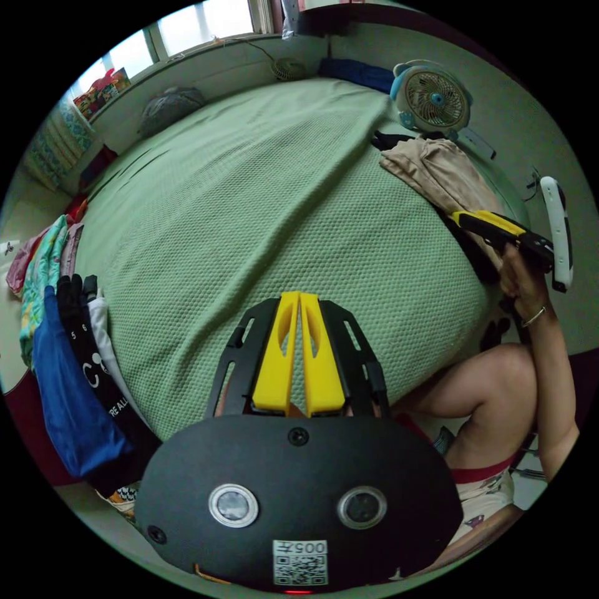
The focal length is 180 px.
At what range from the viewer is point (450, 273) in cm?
21.6

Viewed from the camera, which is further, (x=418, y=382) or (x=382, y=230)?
(x=382, y=230)

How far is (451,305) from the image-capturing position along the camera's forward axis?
0.21m

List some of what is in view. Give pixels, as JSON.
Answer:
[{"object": "grey cushion", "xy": [168, 106]}]

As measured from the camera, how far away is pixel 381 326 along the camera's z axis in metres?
0.20

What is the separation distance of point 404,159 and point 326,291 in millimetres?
303

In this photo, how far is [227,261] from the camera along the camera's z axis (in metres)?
0.23

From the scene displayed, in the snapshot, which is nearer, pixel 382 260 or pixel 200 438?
pixel 200 438

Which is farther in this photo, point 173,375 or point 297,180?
point 297,180

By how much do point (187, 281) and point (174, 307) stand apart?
0.04m

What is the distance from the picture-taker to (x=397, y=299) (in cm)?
21.1

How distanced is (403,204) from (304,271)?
0.21 metres

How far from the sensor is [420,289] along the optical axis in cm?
21.3

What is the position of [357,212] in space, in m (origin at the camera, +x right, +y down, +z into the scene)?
(0.086, -0.138, 0.240)

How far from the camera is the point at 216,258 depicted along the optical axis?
231 mm

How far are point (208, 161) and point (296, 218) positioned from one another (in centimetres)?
29.3

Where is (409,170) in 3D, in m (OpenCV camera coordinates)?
(0.200, -0.246, 0.232)

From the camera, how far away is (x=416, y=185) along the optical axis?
23.7cm
